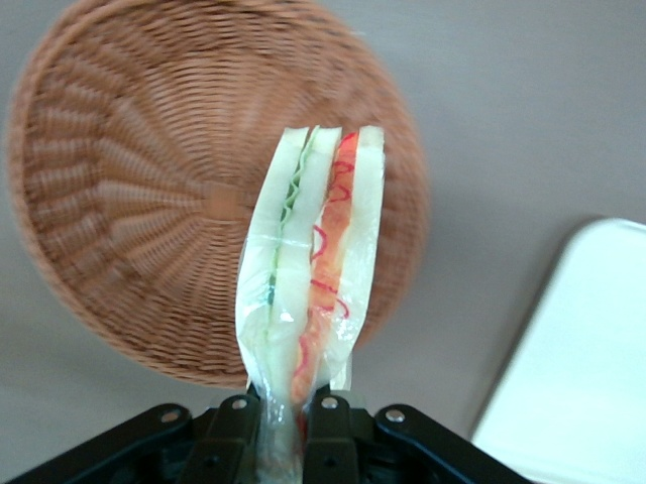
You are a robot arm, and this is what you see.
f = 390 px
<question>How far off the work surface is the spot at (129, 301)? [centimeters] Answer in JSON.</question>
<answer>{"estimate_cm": 2.8}</answer>
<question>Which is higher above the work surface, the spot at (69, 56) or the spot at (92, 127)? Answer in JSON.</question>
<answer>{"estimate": "spot at (69, 56)"}</answer>
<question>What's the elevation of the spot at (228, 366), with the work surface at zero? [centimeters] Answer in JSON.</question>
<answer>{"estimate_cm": 4.5}</answer>
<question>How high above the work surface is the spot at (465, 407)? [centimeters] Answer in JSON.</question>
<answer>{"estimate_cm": 0.0}</answer>
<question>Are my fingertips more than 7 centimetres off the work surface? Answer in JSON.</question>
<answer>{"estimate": true}</answer>
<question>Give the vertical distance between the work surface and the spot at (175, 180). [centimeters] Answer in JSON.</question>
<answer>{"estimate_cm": 1.5}</answer>
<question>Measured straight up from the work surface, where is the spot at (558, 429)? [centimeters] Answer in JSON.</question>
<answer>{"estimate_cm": 0.0}</answer>
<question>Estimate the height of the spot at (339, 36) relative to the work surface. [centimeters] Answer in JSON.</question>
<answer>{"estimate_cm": 5.8}</answer>
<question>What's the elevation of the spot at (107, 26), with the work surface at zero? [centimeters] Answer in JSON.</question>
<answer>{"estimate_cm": 4.9}</answer>
